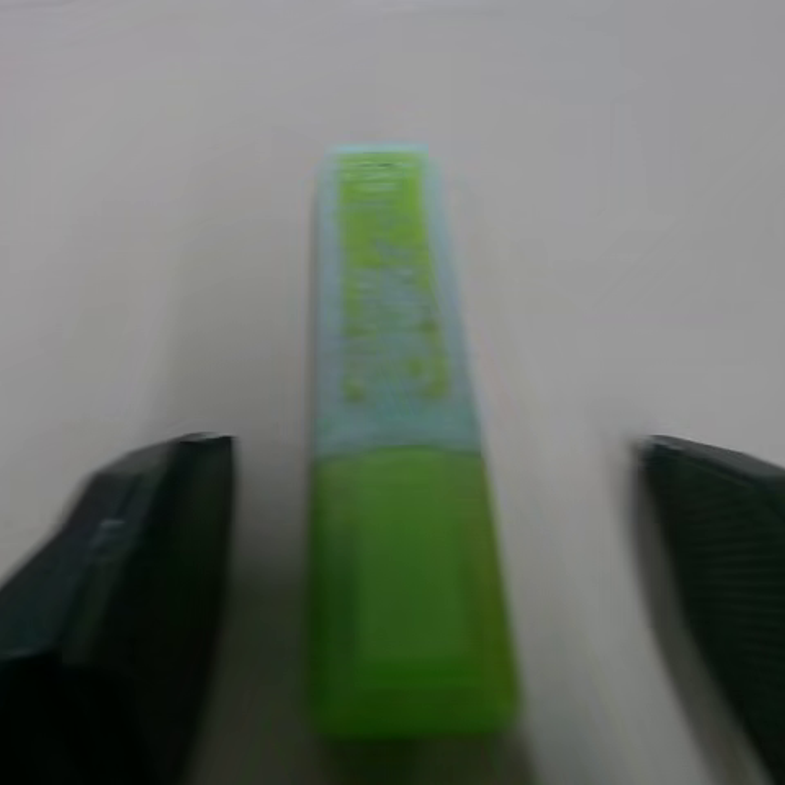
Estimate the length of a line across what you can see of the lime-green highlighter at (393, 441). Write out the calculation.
Actual span ≈ 2.2 cm
Opposite edges: (315, 444), (480, 438)
Span in the image = sqrt((480 - 315)^2 + (444 - 438)^2) = 165 px
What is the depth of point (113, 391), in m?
0.11
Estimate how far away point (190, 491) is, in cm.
7.2
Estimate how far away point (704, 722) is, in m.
0.08
